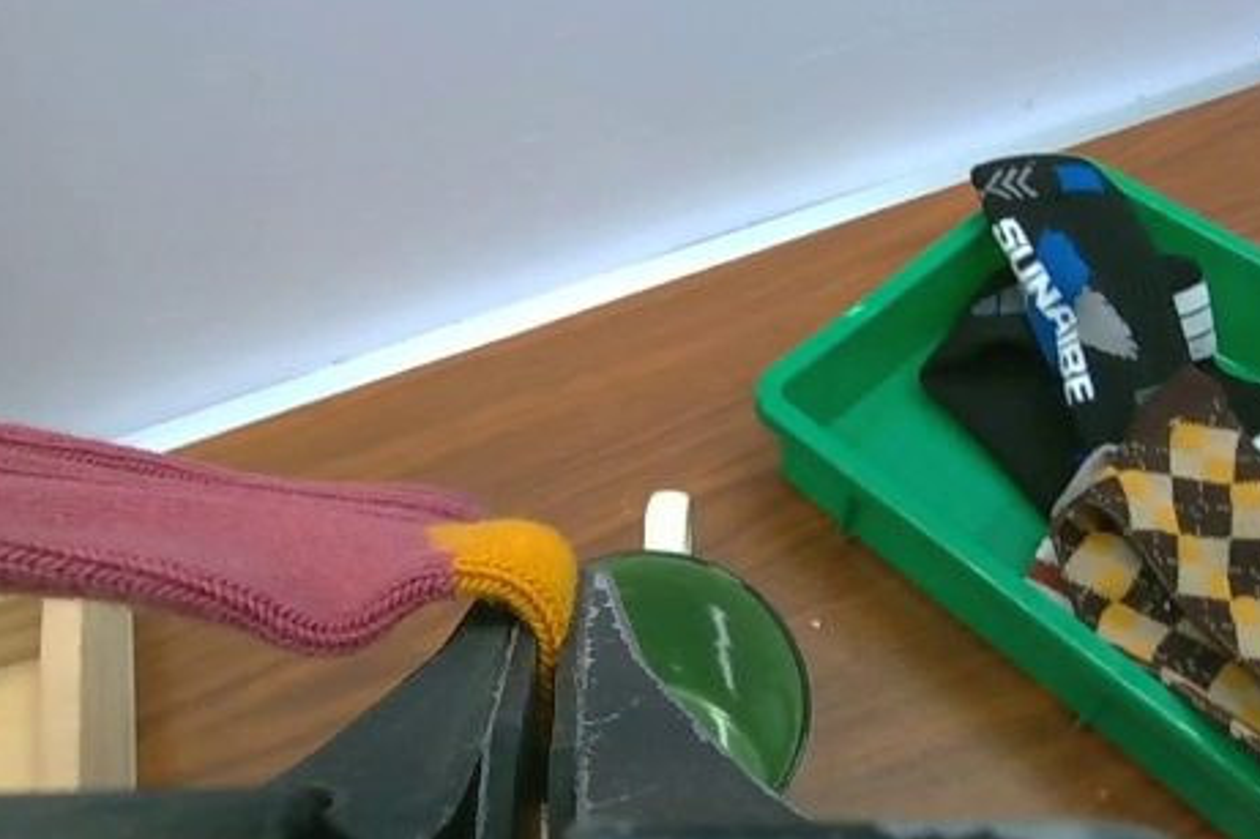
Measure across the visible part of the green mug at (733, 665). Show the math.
Real size ≈ 8.4 cm
Opposite edges: (642, 550), (801, 751)
Size in the image = √((801 - 642)² + (751 - 550)²) = 256 px
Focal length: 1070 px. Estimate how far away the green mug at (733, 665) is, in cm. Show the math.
Depth = focal length · real size / size in the image = 1070 · 8.4 / 256 = 35.1 cm
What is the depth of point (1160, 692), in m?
0.37
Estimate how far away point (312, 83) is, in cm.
47.4
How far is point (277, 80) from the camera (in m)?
0.47
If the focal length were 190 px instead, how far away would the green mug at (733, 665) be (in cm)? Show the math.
Depth = focal length · real size / size in the image = 190 · 8.4 / 256 = 6.2 cm
